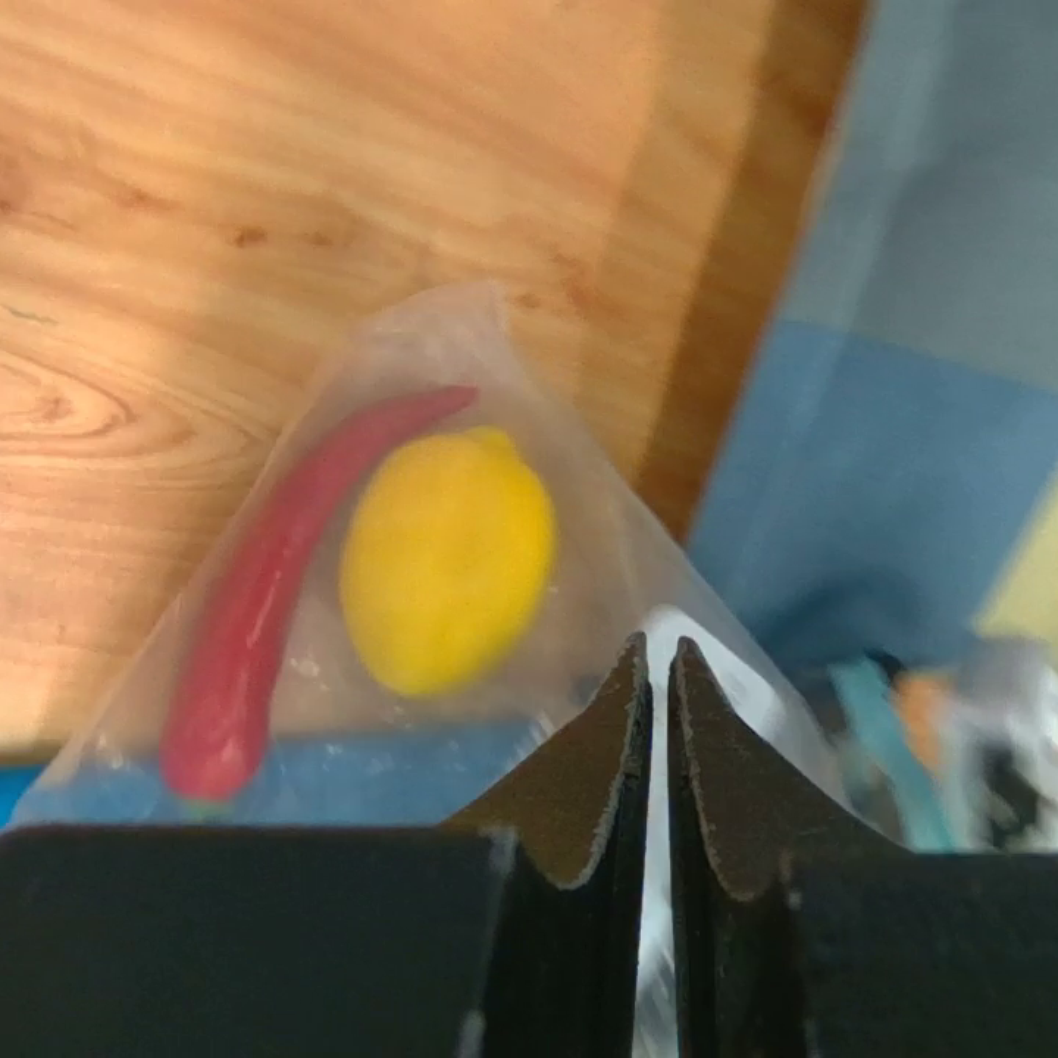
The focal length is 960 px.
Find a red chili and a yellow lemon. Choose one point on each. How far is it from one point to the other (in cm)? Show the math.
Red chili: at (275, 585), depth ≈ 29.7 cm
Yellow lemon: at (448, 563), depth ≈ 29.3 cm
Difference in the image plane ≈ 5.6 cm
Depth difference = 29.7 - 29.3 = 0.4 cm
Total distance = √(difference in the image plane² + depth difference²) = √(5.6² + 0.4²) = 5.6 cm
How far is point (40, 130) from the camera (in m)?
0.27
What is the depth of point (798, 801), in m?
0.09
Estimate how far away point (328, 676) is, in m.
0.32
